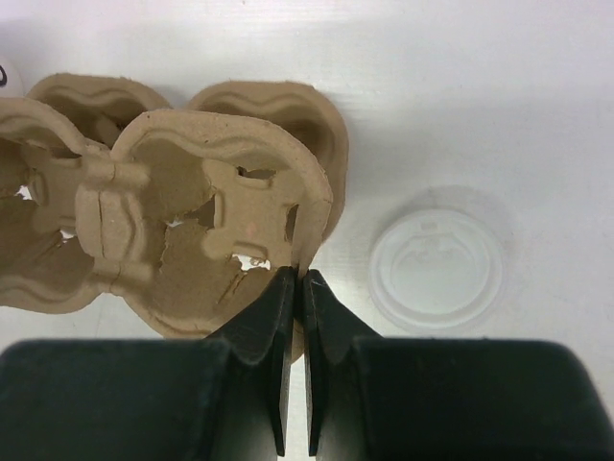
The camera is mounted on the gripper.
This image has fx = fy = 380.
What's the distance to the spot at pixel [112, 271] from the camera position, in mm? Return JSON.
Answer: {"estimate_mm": 176}
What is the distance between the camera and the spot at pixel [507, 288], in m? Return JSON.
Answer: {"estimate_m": 0.272}
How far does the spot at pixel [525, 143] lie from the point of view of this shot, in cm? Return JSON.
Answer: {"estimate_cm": 25.0}
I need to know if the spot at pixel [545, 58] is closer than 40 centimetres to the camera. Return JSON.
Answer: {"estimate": true}
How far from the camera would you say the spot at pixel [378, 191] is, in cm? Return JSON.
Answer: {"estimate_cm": 27.2}
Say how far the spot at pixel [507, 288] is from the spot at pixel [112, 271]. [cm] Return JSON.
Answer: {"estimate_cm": 25.7}
